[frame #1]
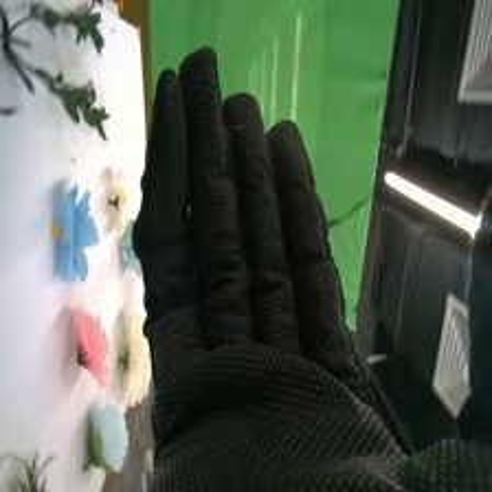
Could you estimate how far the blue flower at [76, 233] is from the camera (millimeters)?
211

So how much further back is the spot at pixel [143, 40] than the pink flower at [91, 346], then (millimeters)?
183

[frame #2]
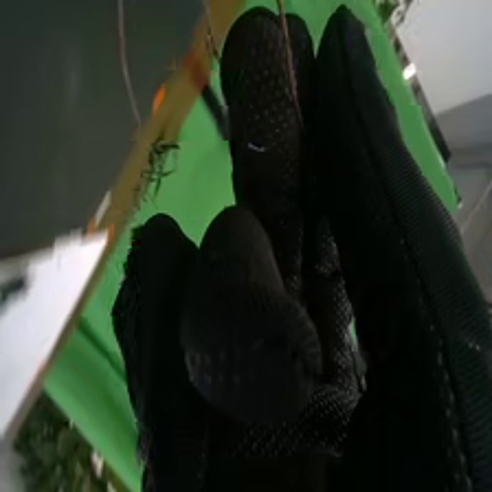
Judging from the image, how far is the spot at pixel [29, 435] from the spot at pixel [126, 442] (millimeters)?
1724

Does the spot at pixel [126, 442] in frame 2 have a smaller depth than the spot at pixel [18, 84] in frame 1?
No.

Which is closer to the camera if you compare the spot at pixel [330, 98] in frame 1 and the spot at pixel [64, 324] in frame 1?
spot at pixel [64, 324] in frame 1

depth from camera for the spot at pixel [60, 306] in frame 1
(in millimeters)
208

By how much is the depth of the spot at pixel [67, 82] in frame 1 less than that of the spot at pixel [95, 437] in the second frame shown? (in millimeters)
1033

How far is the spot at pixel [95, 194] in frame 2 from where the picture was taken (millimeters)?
256

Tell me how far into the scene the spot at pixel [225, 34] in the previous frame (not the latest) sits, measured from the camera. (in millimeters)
1220

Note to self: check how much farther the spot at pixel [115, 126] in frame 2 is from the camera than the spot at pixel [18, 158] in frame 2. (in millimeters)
79

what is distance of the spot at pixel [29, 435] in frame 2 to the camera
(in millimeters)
2248

